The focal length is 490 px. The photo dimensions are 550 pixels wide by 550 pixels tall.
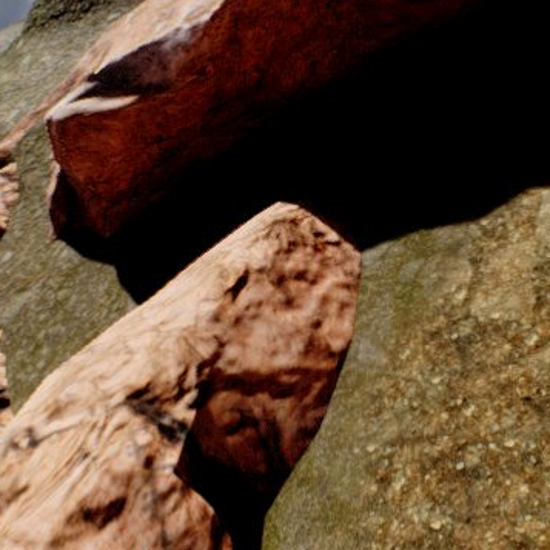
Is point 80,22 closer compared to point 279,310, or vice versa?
point 279,310

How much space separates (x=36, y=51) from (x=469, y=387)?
5592cm

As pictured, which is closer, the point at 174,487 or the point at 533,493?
the point at 533,493

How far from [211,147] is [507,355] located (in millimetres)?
15706

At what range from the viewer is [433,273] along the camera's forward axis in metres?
13.2

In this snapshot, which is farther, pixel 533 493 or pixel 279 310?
pixel 279 310

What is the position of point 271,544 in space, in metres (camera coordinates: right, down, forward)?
(0.05, 5.68, 11.30)

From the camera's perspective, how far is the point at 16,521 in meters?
11.3

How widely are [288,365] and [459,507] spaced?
5119 millimetres

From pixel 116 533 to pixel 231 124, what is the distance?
52.6ft

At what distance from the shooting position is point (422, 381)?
11681 millimetres

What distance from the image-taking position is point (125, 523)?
34.1 feet

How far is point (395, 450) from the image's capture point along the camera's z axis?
11.1 m

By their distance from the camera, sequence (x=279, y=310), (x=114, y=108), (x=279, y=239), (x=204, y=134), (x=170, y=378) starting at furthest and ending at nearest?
(x=204, y=134)
(x=114, y=108)
(x=279, y=239)
(x=279, y=310)
(x=170, y=378)

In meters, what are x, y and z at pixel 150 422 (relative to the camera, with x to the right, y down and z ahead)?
(-2.65, 3.21, 11.92)

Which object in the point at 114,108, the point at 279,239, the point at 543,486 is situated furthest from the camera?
the point at 114,108

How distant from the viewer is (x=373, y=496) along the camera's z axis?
1077 cm

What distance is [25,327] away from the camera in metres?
22.8

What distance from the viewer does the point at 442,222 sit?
45.8 feet

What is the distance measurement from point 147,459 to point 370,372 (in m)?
5.39

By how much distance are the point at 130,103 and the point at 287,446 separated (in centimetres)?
1372

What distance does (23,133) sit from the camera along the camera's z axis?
3644 centimetres

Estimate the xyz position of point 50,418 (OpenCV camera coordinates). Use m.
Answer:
(-5.34, 3.40, 13.51)
